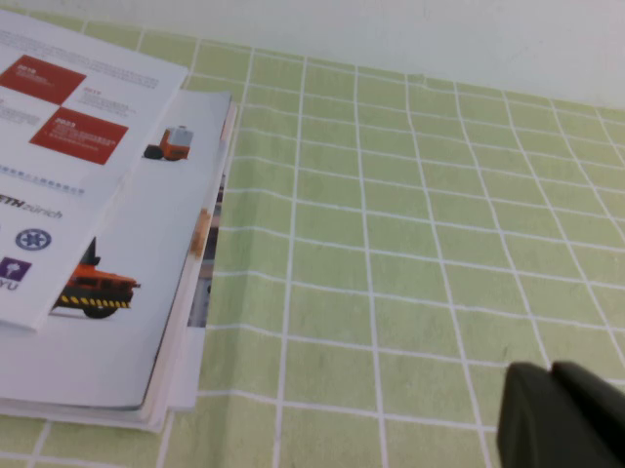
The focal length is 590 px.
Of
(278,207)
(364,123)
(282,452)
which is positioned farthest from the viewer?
(364,123)

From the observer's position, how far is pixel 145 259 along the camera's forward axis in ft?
1.064

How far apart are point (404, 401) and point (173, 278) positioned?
13.6 centimetres

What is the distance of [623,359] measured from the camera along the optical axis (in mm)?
348

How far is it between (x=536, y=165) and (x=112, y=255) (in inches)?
13.86

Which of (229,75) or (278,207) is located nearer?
(278,207)

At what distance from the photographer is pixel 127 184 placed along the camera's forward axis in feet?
1.213

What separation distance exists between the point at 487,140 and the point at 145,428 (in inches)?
15.03

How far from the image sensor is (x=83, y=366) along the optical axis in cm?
26.5

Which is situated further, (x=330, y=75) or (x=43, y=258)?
(x=330, y=75)

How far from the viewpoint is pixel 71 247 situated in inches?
12.45

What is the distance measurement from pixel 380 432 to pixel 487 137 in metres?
0.322

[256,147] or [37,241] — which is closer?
[37,241]

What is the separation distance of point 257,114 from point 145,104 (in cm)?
8.9

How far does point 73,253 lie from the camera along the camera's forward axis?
1.028ft

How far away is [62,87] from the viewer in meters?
0.427

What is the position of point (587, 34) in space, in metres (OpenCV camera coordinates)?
(0.254, -0.195, 0.548)

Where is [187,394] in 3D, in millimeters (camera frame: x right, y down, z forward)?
(-56, 68, 273)

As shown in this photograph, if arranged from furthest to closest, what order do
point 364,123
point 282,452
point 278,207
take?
point 364,123, point 278,207, point 282,452

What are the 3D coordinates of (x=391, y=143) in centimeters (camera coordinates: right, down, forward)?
(6.6, -8.4, 48.4)

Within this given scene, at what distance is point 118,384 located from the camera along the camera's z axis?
261 mm

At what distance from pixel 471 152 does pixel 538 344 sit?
20.2 centimetres

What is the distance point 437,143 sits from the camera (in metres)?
0.495
